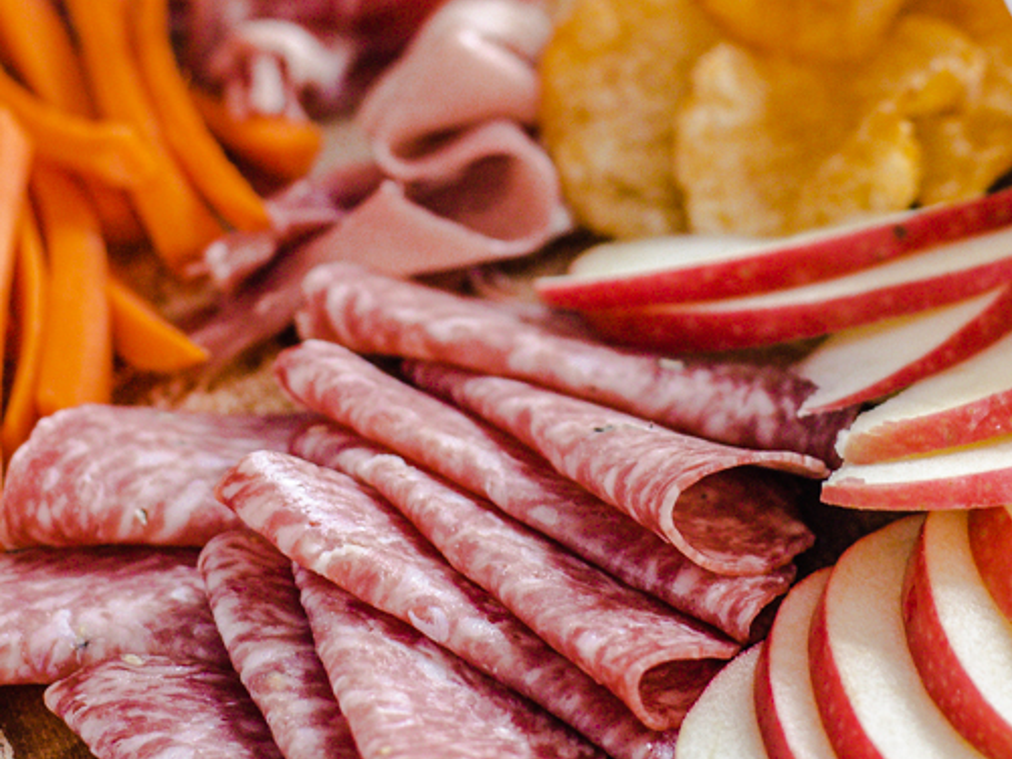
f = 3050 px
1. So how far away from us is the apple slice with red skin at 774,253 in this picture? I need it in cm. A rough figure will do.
I'd estimate 42 cm.
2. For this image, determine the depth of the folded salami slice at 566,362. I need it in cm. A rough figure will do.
Estimated at 41 cm.
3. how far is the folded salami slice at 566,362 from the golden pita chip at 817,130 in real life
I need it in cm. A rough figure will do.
My estimate is 6 cm.
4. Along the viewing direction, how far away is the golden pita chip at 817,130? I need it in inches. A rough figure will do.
Around 18 in.
